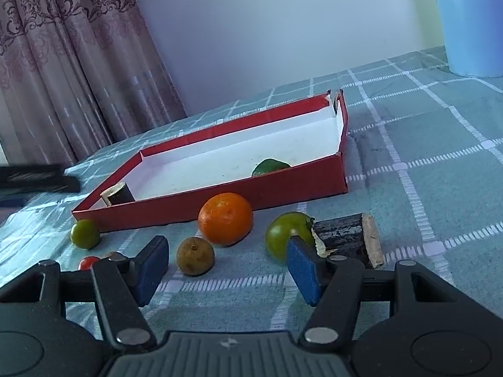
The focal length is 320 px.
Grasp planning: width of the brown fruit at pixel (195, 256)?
approx. 0.028 meters
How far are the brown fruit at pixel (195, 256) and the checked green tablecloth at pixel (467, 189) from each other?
approx. 0.205 meters
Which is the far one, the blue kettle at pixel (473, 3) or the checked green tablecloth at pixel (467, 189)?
the blue kettle
